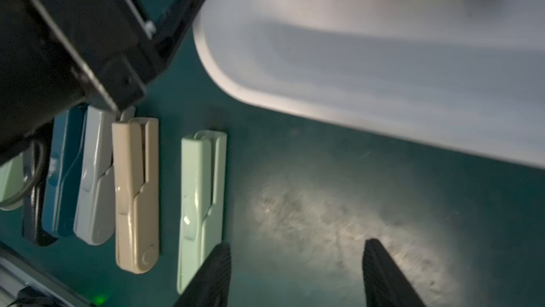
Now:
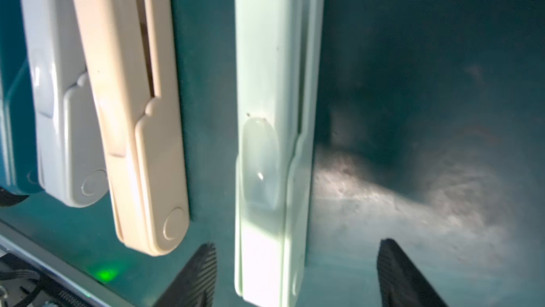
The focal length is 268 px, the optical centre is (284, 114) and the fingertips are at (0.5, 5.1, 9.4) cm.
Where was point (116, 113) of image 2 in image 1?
[125, 191]
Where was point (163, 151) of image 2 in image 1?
[147, 212]
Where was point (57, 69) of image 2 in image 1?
[97, 167]
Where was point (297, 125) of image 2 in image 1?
[210, 201]
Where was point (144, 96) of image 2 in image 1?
[140, 182]
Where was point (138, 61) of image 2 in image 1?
[139, 163]
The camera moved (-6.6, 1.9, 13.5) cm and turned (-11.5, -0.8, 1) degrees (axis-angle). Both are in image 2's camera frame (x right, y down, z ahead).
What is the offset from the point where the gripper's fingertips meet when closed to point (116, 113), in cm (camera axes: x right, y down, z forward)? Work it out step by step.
Same point in image 1: (125, 191)
Lens distortion: small, but non-square pixels can throw off triangulation
Depth ≈ 12.0 cm
Right of the camera = (x − centre x) × depth ÷ focal length = (116 − 284) × 12.0 ÷ 268 = -7.5 cm
Down from the camera = (y − centre y) × depth ÷ focal length = (113 − 114) × 12.0 ÷ 268 = 0.0 cm
Offset = (right, down, depth) − fingertips = (-7.5, 0.0, 12.0) − (0.5, 5.1, 9.4) = (-8.0, -5.1, 2.6) cm
Is that point where the fingertips would close? no
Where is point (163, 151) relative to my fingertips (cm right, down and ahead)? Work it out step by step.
Same point in image 1: (147, 212)
Lens distortion: small
With the camera's turn undone = (147, 212) rotated by (11.5, 0.8, -1) degrees = (160, 156)
Disparity in y = 156 − 151 = 5 px, too small to triangulate
Depth ≈ 14.0 cm
Right of the camera = (x − centre x) × depth ÷ focal length = (163 − 284) × 14.0 ÷ 268 = -6.3 cm
Down from the camera = (y − centre y) × depth ÷ focal length = (151 − 114) × 14.0 ÷ 268 = 1.9 cm
Offset = (right, down, depth) − fingertips = (-6.3, 1.9, 14.0) − (0.5, 5.1, 9.4) = (-6.8, -3.2, 4.6) cm
Is that point where the fingertips would close? no
